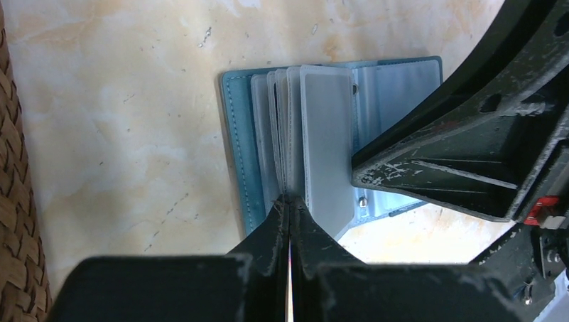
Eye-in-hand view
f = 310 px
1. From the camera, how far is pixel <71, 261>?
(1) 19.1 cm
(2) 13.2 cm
(2)
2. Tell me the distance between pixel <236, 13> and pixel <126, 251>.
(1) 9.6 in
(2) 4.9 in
(2)
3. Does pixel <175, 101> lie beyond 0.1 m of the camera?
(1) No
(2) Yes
(2)
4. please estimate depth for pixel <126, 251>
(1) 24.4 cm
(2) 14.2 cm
(2)
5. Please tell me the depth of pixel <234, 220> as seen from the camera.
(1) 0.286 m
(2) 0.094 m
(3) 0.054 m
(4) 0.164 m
(4)
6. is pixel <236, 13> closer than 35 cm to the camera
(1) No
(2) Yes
(2)
